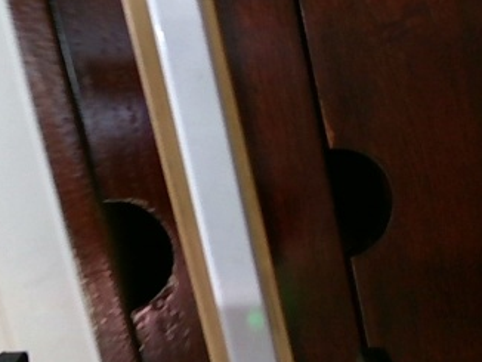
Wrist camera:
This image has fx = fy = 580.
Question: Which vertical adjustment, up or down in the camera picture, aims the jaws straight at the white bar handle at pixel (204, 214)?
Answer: Up.

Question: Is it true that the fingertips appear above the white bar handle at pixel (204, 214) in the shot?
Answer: No.

